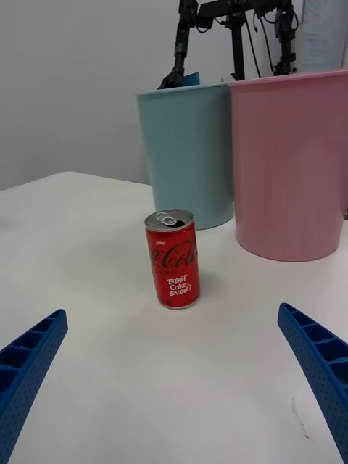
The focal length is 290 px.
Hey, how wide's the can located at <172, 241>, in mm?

Just about 49 mm.

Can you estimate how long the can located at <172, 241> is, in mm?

Best guess, 112 mm.

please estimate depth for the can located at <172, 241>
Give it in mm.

The camera is 282 mm from the can located at <172, 241>.

